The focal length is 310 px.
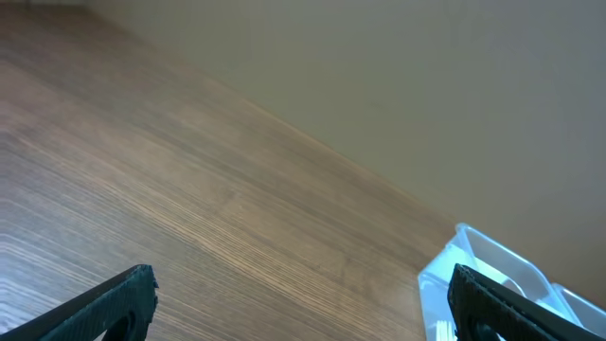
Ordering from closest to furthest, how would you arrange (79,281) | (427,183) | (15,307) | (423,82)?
(15,307), (79,281), (423,82), (427,183)

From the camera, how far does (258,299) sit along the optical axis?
11.17 inches

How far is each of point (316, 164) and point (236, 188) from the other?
0.195 metres

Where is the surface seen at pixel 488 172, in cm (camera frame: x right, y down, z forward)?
(35.9, 0.2, 59.4)

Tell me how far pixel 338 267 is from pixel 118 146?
29.2 centimetres

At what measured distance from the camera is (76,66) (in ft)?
1.398

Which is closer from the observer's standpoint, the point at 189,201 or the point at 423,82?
the point at 189,201

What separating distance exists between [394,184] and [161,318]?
517 millimetres

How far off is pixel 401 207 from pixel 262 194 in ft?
0.981

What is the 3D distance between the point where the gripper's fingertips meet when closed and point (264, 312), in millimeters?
207

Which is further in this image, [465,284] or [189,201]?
[189,201]

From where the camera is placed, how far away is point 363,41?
1.749 feet

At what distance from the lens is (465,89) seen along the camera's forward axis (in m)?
0.535

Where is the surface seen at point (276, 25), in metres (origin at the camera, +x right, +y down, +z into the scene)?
(-0.050, -0.263, 0.550)

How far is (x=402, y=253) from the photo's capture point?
0.462 m

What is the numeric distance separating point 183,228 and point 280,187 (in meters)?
0.168

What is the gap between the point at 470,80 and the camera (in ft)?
1.729

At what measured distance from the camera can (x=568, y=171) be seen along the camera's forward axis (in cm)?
56.2

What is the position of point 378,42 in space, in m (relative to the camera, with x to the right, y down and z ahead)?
(0.129, -0.224, 0.529)

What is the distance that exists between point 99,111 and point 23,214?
0.586ft

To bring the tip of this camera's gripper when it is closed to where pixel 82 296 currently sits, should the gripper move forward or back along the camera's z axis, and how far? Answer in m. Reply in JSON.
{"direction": "back", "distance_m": 0.024}

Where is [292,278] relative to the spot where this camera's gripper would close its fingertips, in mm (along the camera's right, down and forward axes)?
(-11, 79, 227)

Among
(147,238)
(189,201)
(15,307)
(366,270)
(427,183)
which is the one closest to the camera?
(15,307)

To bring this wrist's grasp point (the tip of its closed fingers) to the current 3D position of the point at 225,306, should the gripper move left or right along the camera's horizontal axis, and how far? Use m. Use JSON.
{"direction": "left", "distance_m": 0.066}

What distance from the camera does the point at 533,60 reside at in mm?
494

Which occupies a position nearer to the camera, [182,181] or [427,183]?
[182,181]

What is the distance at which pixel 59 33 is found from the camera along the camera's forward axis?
1.552 feet
